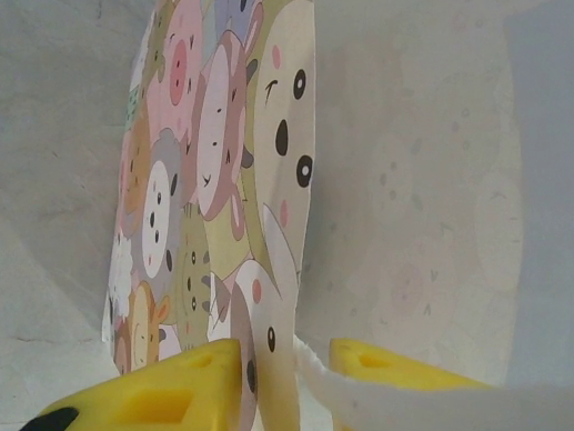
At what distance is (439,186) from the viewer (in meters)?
0.235

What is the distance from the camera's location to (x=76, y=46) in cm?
29.8

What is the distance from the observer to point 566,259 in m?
0.177

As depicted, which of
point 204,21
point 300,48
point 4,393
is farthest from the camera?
point 4,393

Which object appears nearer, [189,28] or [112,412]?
[112,412]

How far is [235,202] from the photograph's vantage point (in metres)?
0.114

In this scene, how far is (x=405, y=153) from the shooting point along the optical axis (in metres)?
0.251

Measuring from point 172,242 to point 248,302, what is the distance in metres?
0.075

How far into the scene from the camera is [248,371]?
102mm

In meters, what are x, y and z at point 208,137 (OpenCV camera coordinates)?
(-0.025, -0.025, 0.137)

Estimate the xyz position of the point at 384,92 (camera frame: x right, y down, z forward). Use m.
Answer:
(0.059, -0.074, 0.259)

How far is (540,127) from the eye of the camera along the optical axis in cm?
18.3

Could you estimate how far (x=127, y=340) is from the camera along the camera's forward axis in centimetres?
22.8

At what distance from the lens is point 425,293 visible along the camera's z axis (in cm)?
23.5

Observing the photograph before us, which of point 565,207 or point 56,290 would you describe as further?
point 56,290

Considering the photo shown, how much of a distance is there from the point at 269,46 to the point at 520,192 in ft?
0.481

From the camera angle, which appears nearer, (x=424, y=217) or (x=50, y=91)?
(x=424, y=217)

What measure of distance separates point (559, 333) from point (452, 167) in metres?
0.091

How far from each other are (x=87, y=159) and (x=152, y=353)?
6.95 inches

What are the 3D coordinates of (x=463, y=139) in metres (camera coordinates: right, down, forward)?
(0.089, -0.038, 0.218)

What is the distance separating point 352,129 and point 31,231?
0.732 feet

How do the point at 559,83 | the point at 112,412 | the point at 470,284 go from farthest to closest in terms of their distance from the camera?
the point at 470,284
the point at 559,83
the point at 112,412

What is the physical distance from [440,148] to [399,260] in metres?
0.068
